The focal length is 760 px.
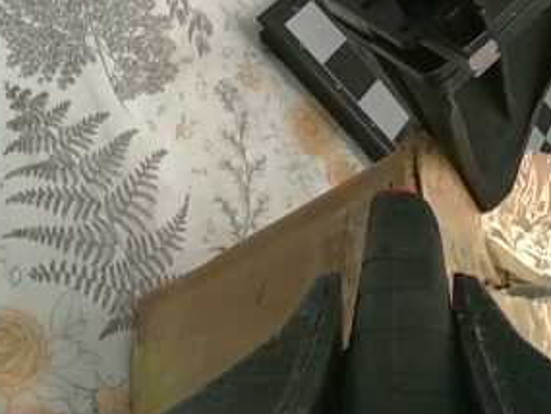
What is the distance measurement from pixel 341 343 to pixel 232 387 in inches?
1.34

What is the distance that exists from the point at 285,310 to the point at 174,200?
0.176 m

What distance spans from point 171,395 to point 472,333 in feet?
0.874

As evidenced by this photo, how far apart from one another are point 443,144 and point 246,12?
308mm

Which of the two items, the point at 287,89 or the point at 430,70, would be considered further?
the point at 287,89

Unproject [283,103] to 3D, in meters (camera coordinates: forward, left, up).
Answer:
(0.511, -0.006, 0.069)

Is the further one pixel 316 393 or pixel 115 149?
pixel 115 149

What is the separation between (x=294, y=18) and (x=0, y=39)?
183 millimetres

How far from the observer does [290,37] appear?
0.507m

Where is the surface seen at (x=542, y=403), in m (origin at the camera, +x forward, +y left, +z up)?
(0.082, -0.030, -0.022)

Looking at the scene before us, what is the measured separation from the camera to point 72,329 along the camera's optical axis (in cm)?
39.4

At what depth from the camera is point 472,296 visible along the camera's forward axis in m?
0.127

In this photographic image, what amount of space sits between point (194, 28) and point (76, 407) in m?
0.240

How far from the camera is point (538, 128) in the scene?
62.2 cm

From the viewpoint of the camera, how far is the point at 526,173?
27.5 cm

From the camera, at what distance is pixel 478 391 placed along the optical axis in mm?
89

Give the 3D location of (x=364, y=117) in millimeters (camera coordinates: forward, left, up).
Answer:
(519, -62, 62)

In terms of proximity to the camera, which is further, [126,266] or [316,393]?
[126,266]

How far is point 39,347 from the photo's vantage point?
384 mm

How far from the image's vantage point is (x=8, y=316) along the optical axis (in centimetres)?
38.2

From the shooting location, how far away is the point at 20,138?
0.414m

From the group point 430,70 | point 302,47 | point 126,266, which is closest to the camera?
point 430,70

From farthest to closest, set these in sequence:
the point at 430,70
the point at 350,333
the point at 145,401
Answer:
the point at 145,401 > the point at 430,70 > the point at 350,333
